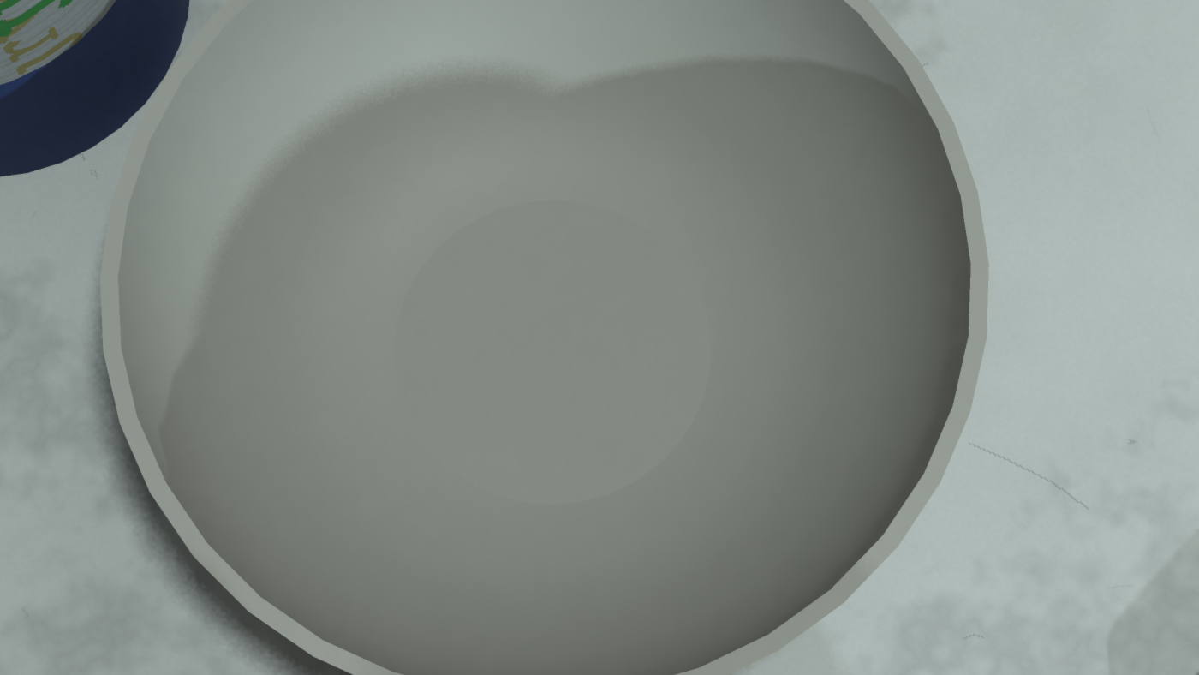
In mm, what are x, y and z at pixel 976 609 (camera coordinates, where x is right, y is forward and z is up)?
(68, 447, -49)

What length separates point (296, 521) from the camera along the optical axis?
0.43 m

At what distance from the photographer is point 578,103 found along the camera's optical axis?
1.530 feet

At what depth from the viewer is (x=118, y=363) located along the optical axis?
1.347ft

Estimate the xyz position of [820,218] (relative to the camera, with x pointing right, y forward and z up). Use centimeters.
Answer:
(4.0, 45.3, 2.2)

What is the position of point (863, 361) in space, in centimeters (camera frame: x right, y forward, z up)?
(4.7, 44.2, -0.4)

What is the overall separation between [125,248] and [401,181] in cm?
6.5

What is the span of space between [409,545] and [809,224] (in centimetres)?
9.3

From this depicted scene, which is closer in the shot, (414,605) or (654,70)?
(414,605)

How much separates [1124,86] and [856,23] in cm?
7.3

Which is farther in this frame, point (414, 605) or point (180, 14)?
point (180, 14)

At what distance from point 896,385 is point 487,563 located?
7.9cm

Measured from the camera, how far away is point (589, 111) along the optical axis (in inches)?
18.37

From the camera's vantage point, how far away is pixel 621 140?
0.47 m

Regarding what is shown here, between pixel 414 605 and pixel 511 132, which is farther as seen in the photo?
pixel 511 132

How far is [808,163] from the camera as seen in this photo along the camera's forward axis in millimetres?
453

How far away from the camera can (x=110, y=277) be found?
41.5cm

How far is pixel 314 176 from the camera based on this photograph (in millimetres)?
457

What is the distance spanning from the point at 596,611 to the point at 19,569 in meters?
0.11

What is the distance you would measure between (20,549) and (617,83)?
0.456ft

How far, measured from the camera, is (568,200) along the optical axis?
46.6cm
